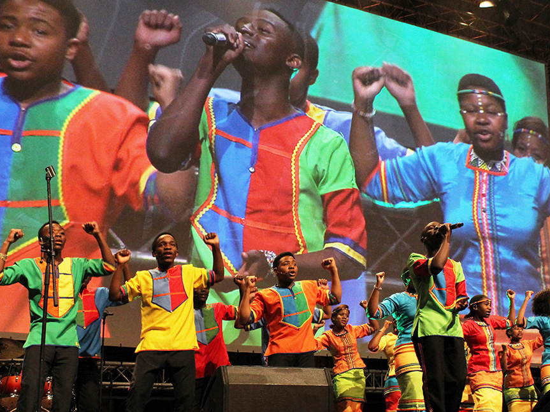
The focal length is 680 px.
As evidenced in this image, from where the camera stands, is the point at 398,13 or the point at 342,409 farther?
the point at 398,13

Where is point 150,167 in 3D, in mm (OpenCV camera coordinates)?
(-1320, -406, 7259)

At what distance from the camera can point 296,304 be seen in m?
5.12

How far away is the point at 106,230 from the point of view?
696 cm

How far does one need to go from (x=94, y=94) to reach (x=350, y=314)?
12.1 ft

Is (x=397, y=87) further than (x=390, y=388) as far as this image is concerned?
Yes

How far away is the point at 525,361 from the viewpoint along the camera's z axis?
23.7 feet

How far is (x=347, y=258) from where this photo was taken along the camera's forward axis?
7865mm

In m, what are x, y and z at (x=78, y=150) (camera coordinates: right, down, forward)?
(-2.01, -0.57, 7.00)

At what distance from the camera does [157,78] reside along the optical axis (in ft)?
24.6

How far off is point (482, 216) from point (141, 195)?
4.44 meters

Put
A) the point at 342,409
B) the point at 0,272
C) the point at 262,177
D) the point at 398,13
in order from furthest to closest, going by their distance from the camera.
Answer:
the point at 398,13
the point at 262,177
the point at 342,409
the point at 0,272

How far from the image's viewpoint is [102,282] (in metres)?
6.79

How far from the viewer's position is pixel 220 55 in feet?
25.9

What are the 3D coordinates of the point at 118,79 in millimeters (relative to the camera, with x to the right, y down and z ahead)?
(-1679, -1352, 7327)

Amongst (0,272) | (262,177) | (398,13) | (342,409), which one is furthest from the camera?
(398,13)

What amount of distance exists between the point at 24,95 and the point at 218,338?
130 inches

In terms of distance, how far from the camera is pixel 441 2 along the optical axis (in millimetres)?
9986

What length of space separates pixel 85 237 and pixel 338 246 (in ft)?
9.26

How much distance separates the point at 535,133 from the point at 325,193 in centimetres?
358

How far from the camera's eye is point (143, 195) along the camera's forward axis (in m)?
7.17

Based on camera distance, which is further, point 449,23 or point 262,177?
point 449,23

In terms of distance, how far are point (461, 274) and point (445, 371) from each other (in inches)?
26.1
